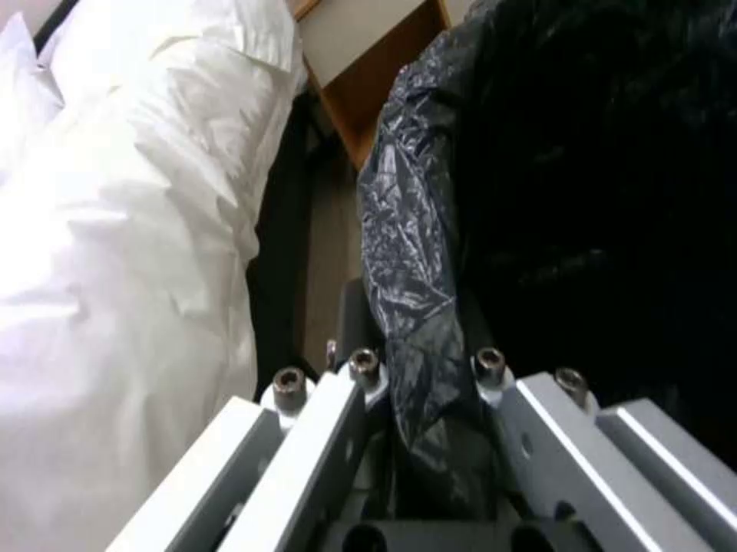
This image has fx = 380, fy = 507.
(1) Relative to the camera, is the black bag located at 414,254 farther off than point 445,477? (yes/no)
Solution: Yes
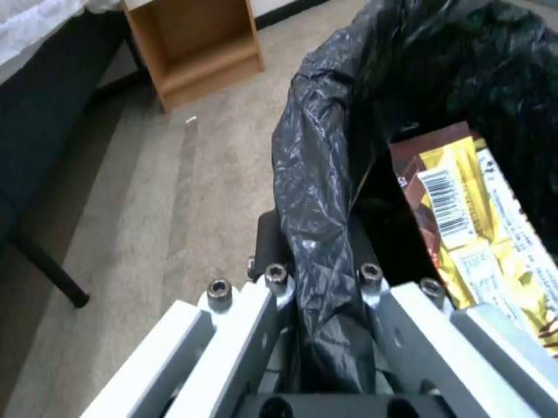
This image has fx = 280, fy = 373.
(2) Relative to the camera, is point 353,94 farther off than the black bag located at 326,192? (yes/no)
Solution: Yes
